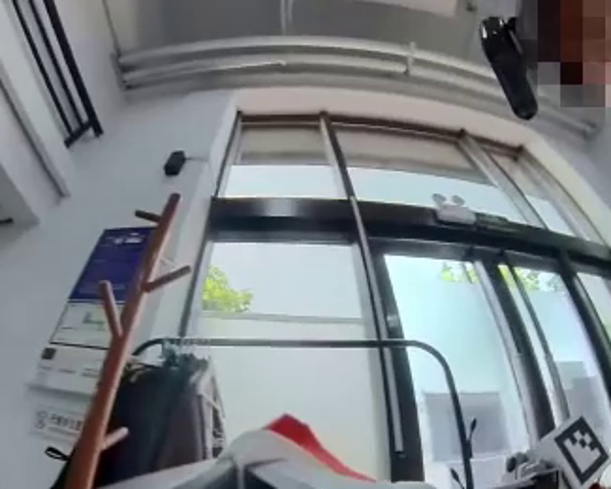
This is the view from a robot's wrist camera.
Camera-to-spot at pixel (x=361, y=362) range? (Unit: m) Roughly 1.25 m.
Please report the distance between the lens and the spot at pixel (x=307, y=273). (Unit: m) 1.65 m, roughly.
Which is nearer to the camera, would you say: the spot at pixel (x=81, y=478) or the spot at pixel (x=175, y=76)? Going with the spot at pixel (x=81, y=478).
At what distance from the camera does the spot at pixel (x=0, y=213) appear? (Unit: m) 1.32 m from the camera.
For this image, determine the depth of the spot at pixel (x=410, y=179). (Unit: m) About 2.67 m.
What is the distance between the camera and the spot at pixel (x=333, y=141)? (Unit: m) It's about 2.68 m away.
Estimate, in the real 3D scene, the distance from the spot at pixel (x=0, y=213) to the spot at pixel (x=410, y=179). (Unit: m) Approximately 3.30 m.
